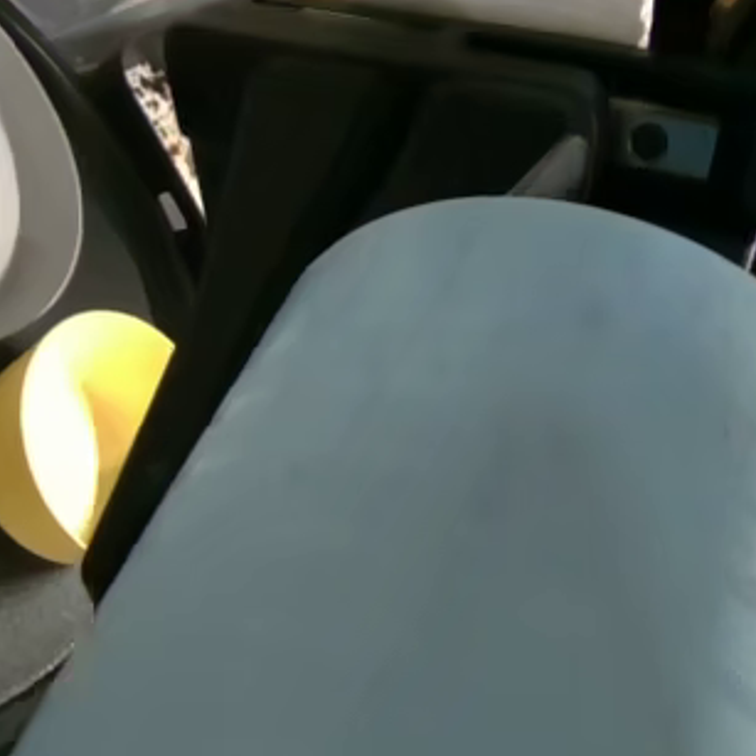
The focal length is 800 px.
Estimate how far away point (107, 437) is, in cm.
40.3
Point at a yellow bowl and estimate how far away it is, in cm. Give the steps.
Location: (62, 407)
Edges: (7, 533), (104, 312)
Size in pixels = sqrt((104 - 7)**2 + (533 - 312)**2) = 241 px
Physical size ~ 10.6 cm
Depth = focal length * physical size / size in pixels = 800 * 10.6 / 241 = 35.2 cm
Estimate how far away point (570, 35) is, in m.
0.119
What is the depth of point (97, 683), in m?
0.066
